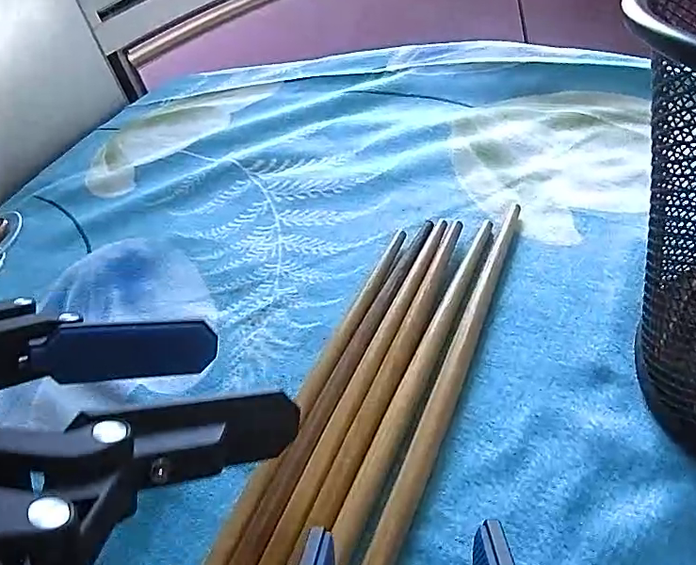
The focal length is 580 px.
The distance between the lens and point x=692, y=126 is 9.1 cm.
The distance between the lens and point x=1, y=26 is 44.6 cm.
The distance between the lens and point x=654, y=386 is 13.2 cm.
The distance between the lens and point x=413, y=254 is 20.5 cm.
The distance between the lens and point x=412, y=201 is 23.7 cm.
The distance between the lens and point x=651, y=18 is 8.3 cm.
